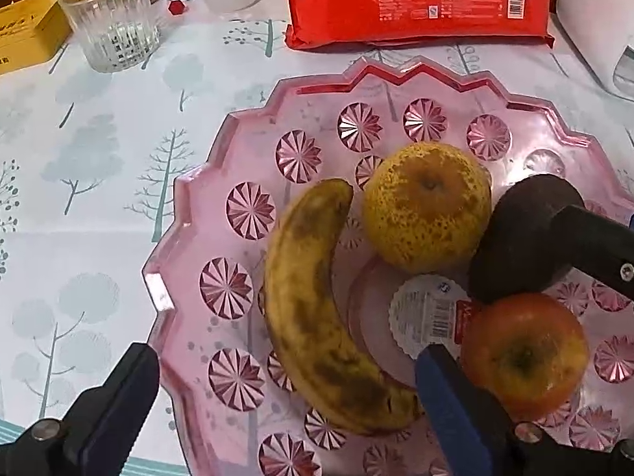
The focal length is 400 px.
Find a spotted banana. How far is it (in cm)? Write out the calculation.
Location: (323, 317)
Endpoints: (292, 202), (364, 435)
Size in pixels = √((364 - 292)² + (435 - 202)²) = 244 px
Physical size ≈ 11.4 cm
Depth = focal length × physical size / size in pixels = 400 × 11.4 / 244 = 18.7 cm
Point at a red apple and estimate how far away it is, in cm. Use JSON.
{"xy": [525, 354], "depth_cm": 14.8}
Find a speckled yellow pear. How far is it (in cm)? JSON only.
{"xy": [425, 208], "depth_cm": 18.0}
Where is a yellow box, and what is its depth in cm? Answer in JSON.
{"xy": [5, 36], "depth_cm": 32.0}
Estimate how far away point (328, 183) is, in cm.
20.4
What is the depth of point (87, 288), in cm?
23.4
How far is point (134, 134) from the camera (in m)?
0.292
